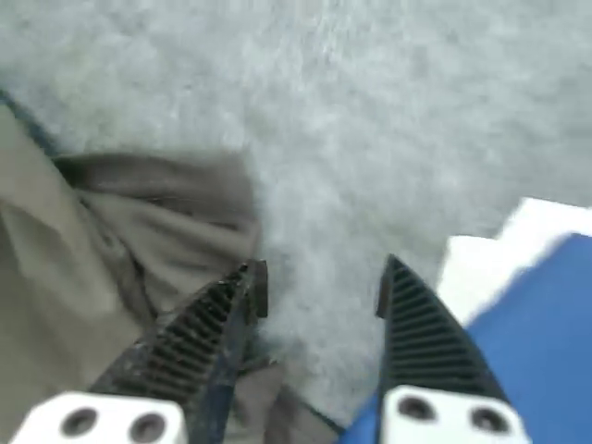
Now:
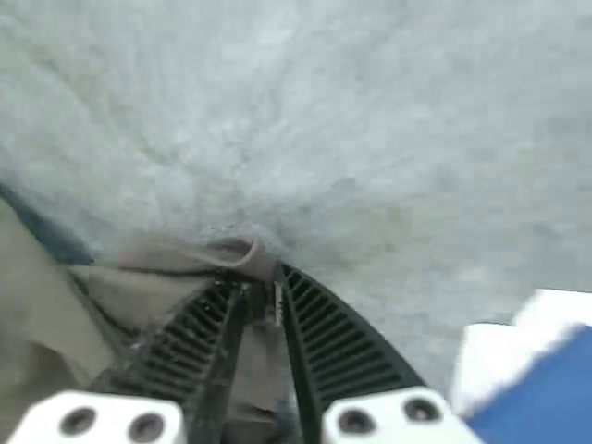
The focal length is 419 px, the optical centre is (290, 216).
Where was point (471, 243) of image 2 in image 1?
[457, 141]
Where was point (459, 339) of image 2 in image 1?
[441, 252]
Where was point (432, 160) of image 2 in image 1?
[420, 38]
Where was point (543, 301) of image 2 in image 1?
[527, 210]
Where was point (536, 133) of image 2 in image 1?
[529, 11]
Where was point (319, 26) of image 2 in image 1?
out of view
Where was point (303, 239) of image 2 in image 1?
[281, 129]
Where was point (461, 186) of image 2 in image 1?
[449, 71]
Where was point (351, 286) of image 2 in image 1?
[329, 187]
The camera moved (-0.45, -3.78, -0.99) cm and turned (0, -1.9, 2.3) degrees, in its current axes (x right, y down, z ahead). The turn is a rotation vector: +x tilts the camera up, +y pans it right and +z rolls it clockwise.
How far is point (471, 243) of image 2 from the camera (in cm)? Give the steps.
Match in image 1: (457, 141)
Lens distortion: small
Corrected for the turn = (457, 141) rotated by (0, 1.9, -2.3) degrees = (470, 133)
Parallax in y = 133 - 243 = -110 px
Pixels from centre = 133 - 216 = -83 px
Depth = (focal length × move down - pixels from centre × move ahead) / parallax = (419 × (-3.78) - (-83) × (-0.99)) / (-110) = (-1583.82 - 82.17) / (-110) = -1665.99 / (-110) = 15.1 cm
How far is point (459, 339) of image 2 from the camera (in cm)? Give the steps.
Match in image 1: (441, 252)
Lens distortion: small
Corrected for the turn = (441, 252) rotated by (0, 1.9, -2.3) degrees = (458, 246)
Parallax in y = 246 - 339 = -93 px
Pixels from centre = 246 - 216 = 30 px
Depth = (focal length × move down - pixels from centre × move ahead) / parallax = (419 × (-3.78) - 30 × (-0.99)) / (-93) = (-1583.82 - (-29.7)) / (-93) = -1554.12 / (-93) = 16.7 cm
